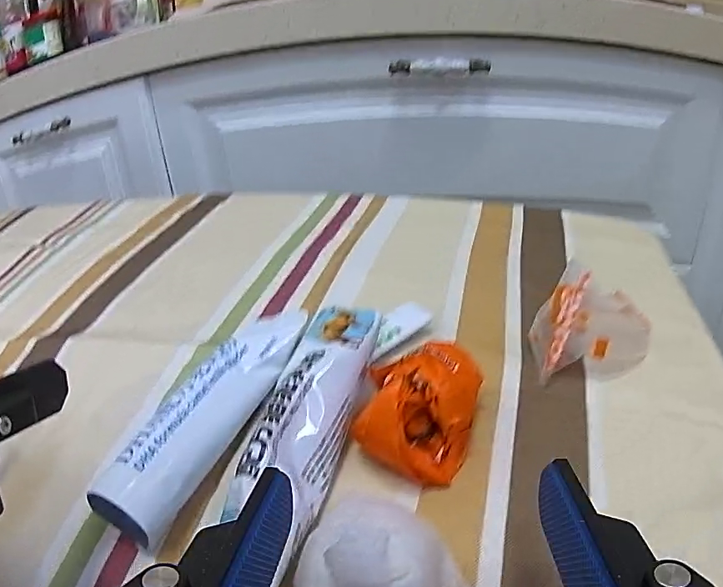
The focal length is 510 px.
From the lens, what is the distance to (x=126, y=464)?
15.5 cm

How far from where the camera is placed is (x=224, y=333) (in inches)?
10.71

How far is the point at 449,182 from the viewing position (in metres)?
0.649

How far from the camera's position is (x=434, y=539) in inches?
5.00

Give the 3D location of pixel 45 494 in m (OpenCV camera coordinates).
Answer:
(-0.143, 0.083, 0.183)

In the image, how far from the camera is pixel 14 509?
0.175 metres

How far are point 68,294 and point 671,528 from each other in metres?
0.388

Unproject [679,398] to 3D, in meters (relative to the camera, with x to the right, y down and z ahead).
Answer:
(0.141, 0.044, 0.193)

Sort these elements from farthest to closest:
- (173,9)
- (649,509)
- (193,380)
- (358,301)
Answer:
(173,9)
(358,301)
(193,380)
(649,509)

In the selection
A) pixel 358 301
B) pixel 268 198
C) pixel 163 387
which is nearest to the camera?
pixel 163 387

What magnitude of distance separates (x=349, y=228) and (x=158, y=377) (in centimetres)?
18.0

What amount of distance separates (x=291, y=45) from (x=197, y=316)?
43.1cm

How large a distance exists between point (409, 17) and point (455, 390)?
0.508 metres

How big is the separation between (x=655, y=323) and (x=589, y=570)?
207mm

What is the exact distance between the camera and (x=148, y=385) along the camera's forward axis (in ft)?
0.781

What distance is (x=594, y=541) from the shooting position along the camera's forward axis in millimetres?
79

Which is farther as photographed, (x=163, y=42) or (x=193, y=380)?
(x=163, y=42)

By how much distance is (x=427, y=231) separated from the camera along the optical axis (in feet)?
1.161

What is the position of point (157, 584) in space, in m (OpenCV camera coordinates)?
(-0.036, 0.048, 0.072)

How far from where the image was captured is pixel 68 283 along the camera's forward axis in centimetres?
35.1

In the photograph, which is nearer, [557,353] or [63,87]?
[557,353]

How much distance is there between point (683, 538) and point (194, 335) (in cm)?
25.1

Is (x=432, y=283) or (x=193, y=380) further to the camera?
(x=432, y=283)
